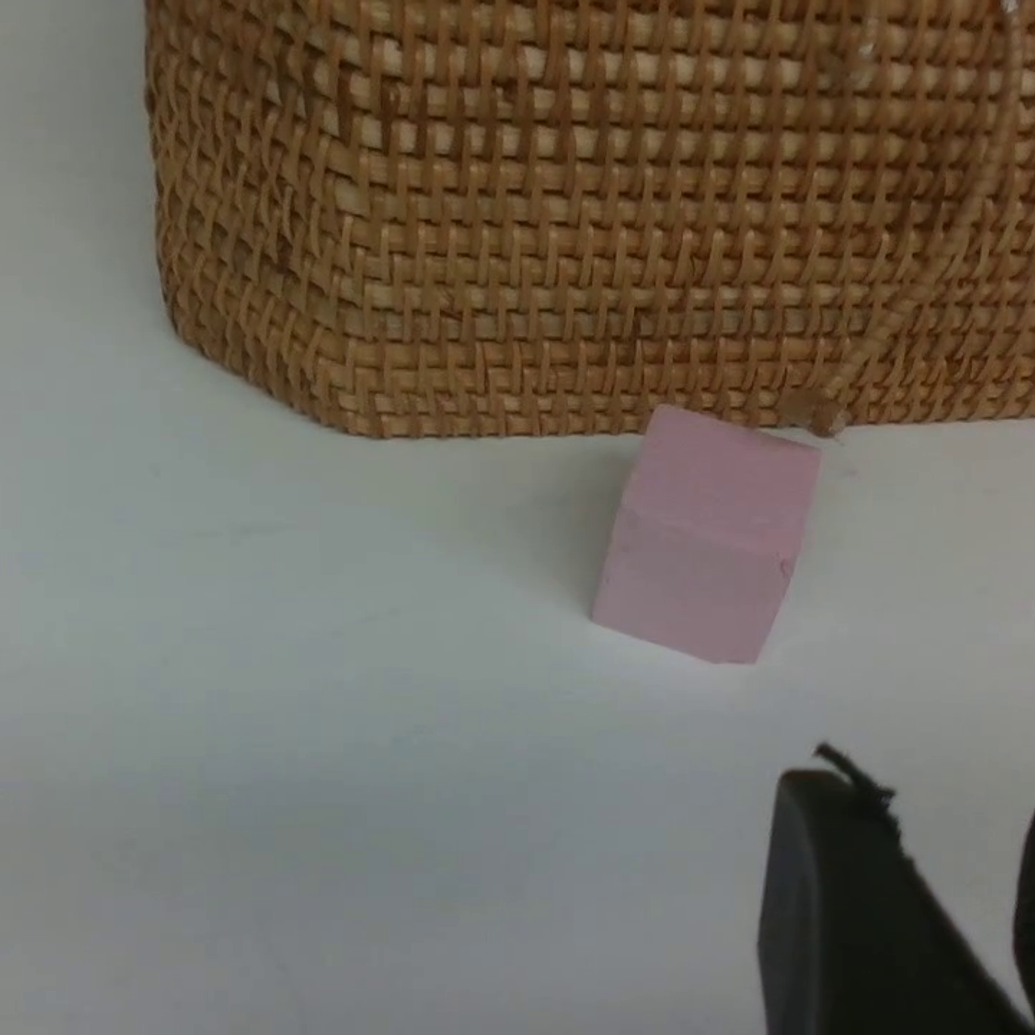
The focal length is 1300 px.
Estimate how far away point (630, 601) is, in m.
0.262
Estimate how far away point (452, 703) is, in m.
0.252
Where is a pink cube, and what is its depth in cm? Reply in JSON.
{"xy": [719, 486], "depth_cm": 25.1}
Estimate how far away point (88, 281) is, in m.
0.335
